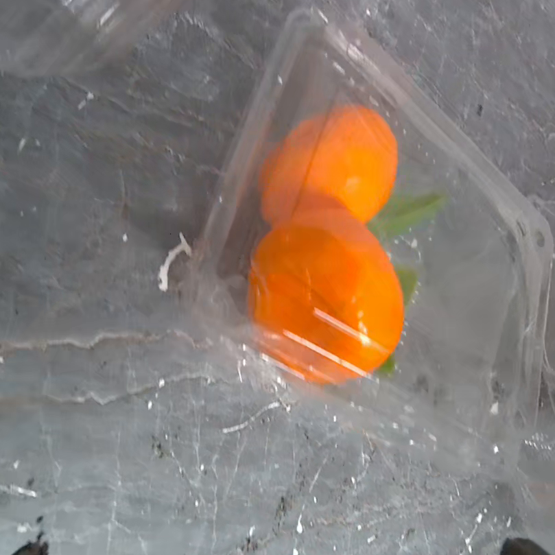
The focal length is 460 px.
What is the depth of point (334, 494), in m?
0.249
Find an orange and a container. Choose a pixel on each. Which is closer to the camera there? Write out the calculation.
Orange: at (323, 280), depth ~ 16.8 cm
Container: at (460, 390), depth ~ 31.2 cm
Depths: 16.8 < 31.2
Closer to the camera: orange
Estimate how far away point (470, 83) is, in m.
0.328
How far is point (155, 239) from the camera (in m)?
0.201
